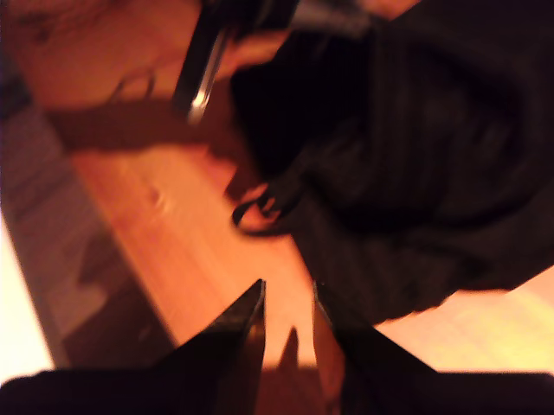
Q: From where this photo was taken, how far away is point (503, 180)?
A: About 25.5 cm.
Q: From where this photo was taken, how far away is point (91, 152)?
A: About 40.6 cm.
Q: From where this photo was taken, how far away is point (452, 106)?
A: About 29.7 cm.
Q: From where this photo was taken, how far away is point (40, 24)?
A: About 60.1 cm.
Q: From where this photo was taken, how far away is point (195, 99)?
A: About 20.6 cm.
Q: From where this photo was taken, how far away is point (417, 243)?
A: About 24.5 cm.
